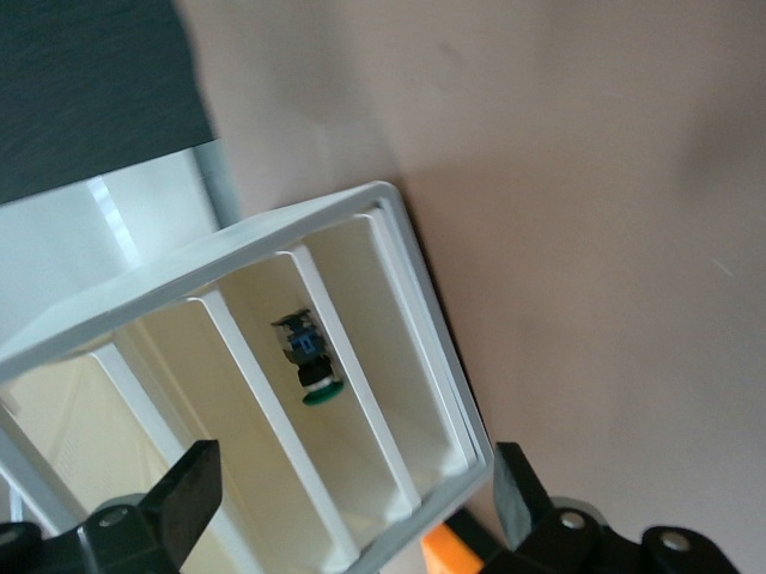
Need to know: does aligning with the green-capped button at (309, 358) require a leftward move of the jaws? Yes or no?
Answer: Yes.
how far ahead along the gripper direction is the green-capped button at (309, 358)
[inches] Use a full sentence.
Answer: The forward distance from the fingertips along the gripper's pointing direction to the green-capped button at (309, 358) is 8.8 inches.
